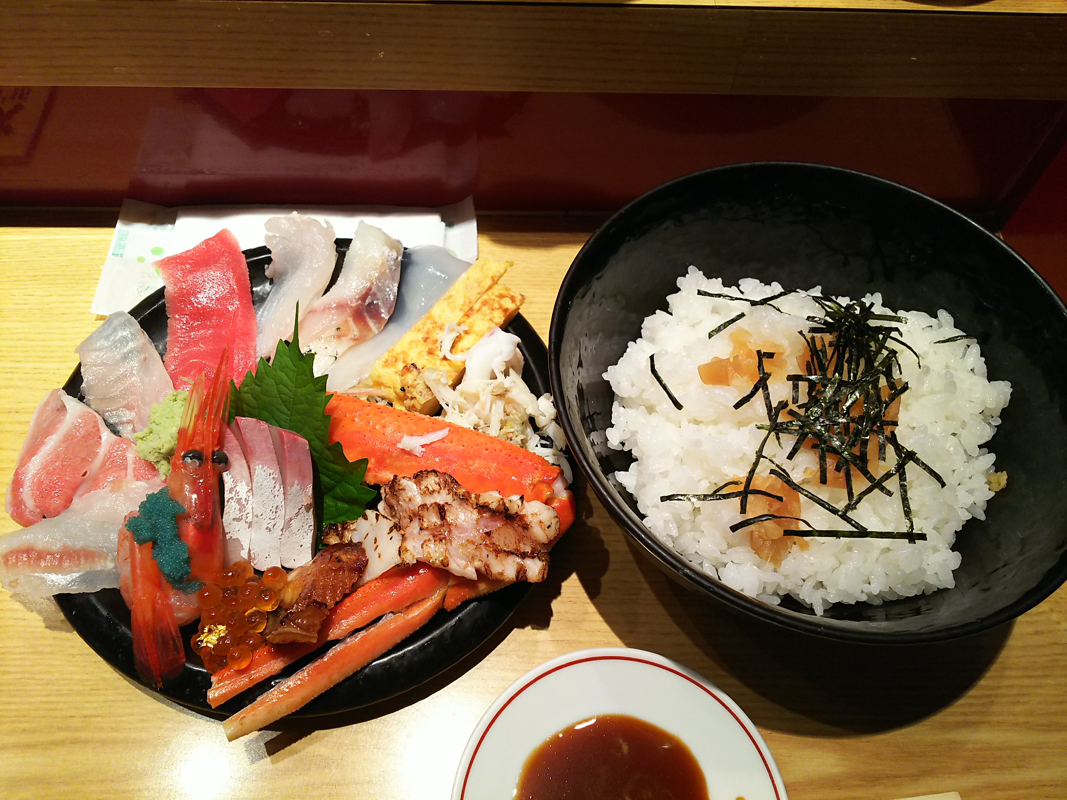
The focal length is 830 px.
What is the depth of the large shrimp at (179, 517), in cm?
30.0
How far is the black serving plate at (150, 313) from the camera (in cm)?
34.1
